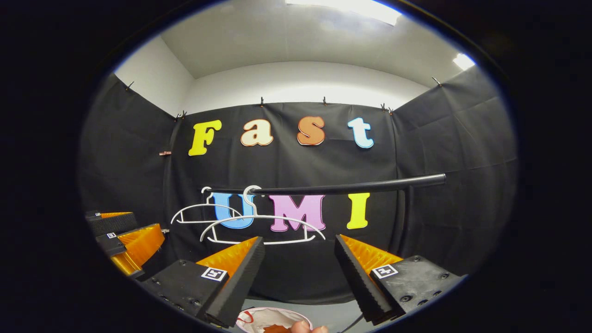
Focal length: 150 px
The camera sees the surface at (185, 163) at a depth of 89.3 cm.
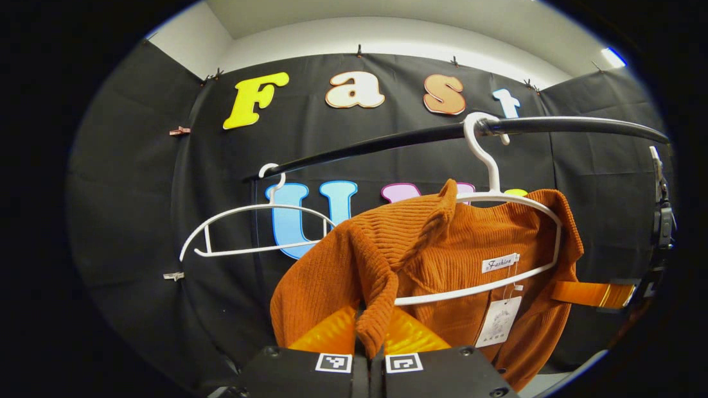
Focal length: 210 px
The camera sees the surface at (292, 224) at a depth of 67.7 cm.
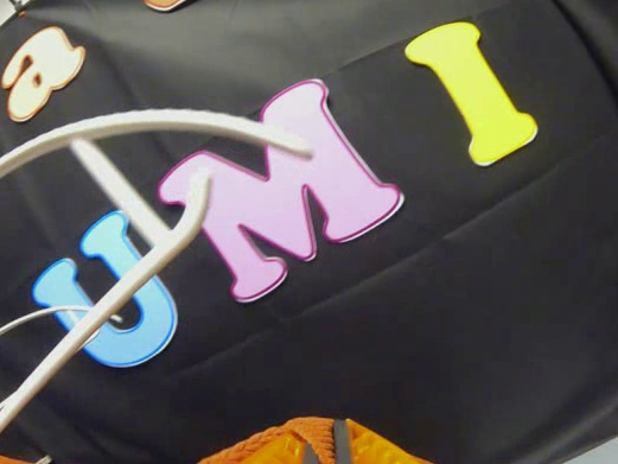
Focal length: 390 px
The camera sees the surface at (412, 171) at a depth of 60.1 cm.
